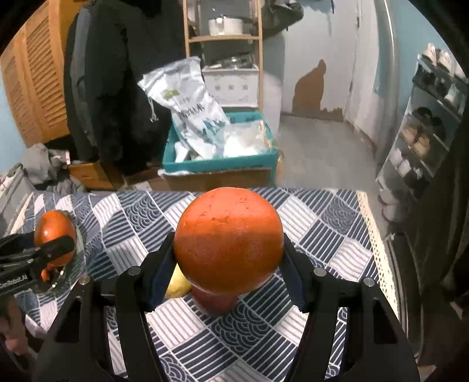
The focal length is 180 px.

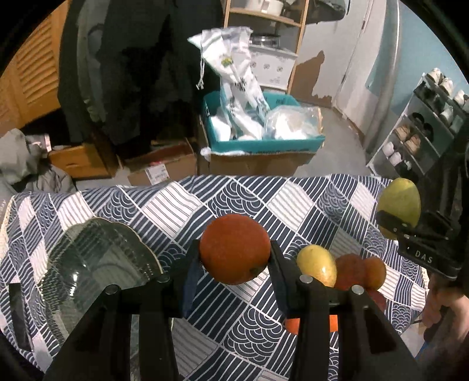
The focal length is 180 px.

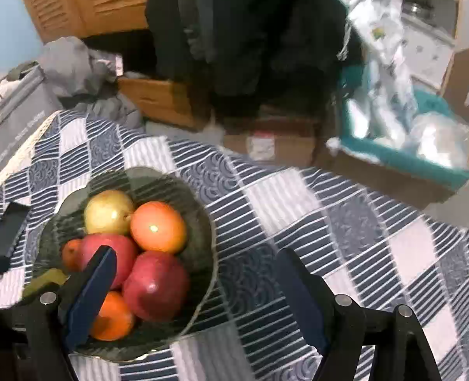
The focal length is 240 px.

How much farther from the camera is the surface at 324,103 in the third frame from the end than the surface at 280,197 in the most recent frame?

106.9 cm.

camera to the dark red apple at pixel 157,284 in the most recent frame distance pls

Roughly 19.9 cm.

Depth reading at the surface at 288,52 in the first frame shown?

Roughly 107.1 cm.

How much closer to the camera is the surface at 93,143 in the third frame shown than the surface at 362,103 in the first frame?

75.3 cm.

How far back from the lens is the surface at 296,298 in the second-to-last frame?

Roughly 6.5 cm.

